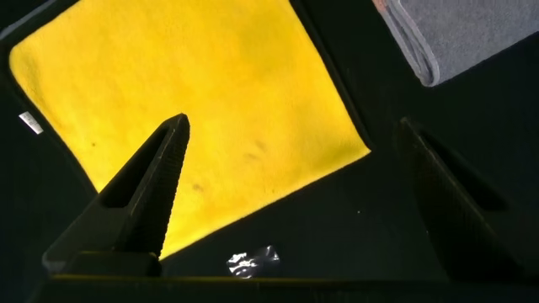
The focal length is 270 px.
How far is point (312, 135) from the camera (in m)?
0.277
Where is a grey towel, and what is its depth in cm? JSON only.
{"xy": [450, 33], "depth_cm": 24.6}
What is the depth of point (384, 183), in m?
0.282
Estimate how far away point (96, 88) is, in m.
0.280
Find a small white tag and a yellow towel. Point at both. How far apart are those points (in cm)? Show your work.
Small white tag: at (25, 116), depth ≈ 28.7 cm
Yellow towel: at (131, 62), depth ≈ 27.4 cm
Gap across the image ≈ 13.1 cm
Depth gap = 28.7 - 27.4 = 1.3 cm
Distance = √(gap across the image² + depth gap²) = √(13.1² + 1.3²) = 13.2 cm
